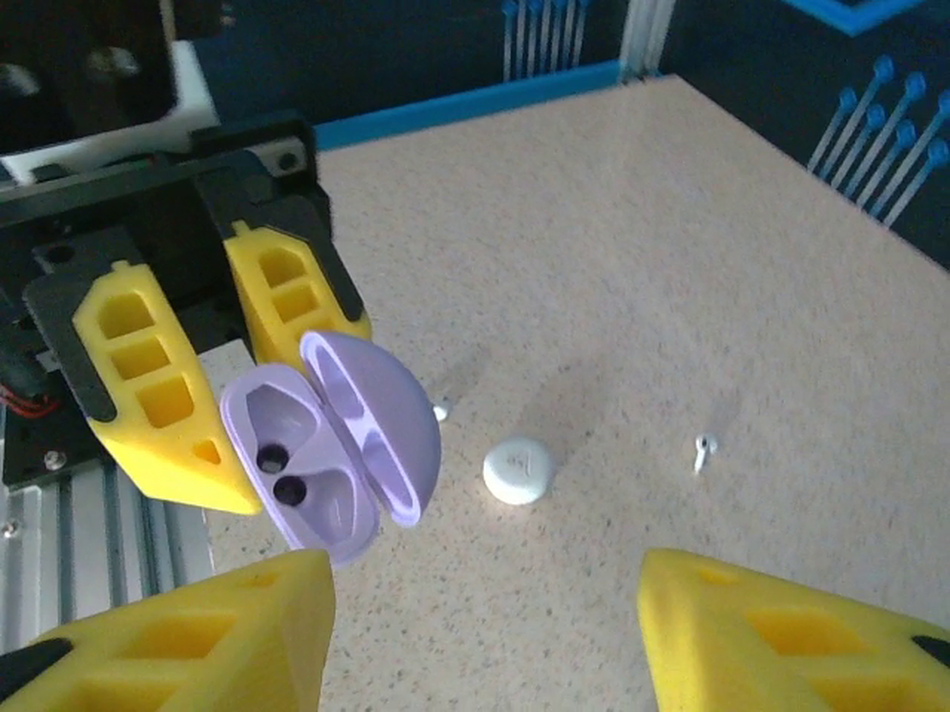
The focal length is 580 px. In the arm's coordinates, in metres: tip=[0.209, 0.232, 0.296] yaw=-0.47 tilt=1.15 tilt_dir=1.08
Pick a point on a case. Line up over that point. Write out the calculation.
Case: at (305, 453)
Going straight down, the gripper lands: below the image
Gap right in the image ≈ -0.038 m
Gap up in the image ≈ 0.033 m
Image right, in the arm's axes = (cos(yaw), sin(yaw)) = (cos(-0.47), sin(-0.47)) = (0.892, -0.453)
Image up, in the arm's axes = (-sin(yaw), cos(yaw)) = (0.453, 0.892)
Move = gap right × image right + gap up × image up = -0.038 × (0.892, -0.453) + 0.033 × (0.453, 0.892) = (-0.019, 0.047) m
New position = tip + move = (0.209, 0.232) + (-0.019, 0.047) = (0.190, 0.279) m
Length of the move = √((-0.019)² + 0.047²) = 0.051 m
Lined up before the move (within 0.02 m)? 0.051 ≥ 0.02, so no
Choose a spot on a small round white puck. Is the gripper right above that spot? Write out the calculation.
Small round white puck: at (518, 472)
Going straight down, the gripper lands: below the image
Gap right in the image ≈ 0.034 m
Gap up in the image ≈ 0.165 m
Image right, in the arm's axes = (cos(yaw), sin(yaw)) = (cos(-0.47), sin(-0.47)) = (0.892, -0.453)
Image up, in the arm's axes = (-sin(yaw), cos(yaw)) = (0.453, 0.892)
Move = gap right × image right + gap up × image up = 0.034 × (0.892, -0.453) + 0.165 × (0.453, 0.892) = (0.105, 0.132) m
New position = tip + move = (0.209, 0.232) + (0.105, 0.132) = (0.314, 0.364) m
Length of the move = √(0.105² + 0.132²) = 0.169 m
Lined up (within 0.02 m)? 0.169 ≥ 0.02, so no
